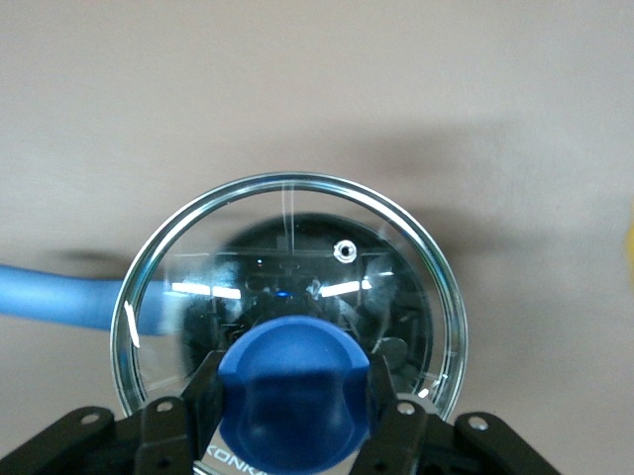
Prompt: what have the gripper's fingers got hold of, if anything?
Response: a blue lid knob

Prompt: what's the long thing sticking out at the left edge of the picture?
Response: a light blue handle

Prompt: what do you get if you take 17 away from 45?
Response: 28

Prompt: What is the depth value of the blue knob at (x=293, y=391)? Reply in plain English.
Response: Estimated at 0.143 m.

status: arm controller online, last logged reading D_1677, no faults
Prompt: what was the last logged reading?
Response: the last logged reading was D_1677.

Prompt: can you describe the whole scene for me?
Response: a black gripper is at the blue knob of a round glass lid, with a dark pan-like shape and a light blue handle beneath it. the surface around it is plain and pale, with soft shadows and a bit of yellow at the right edge.

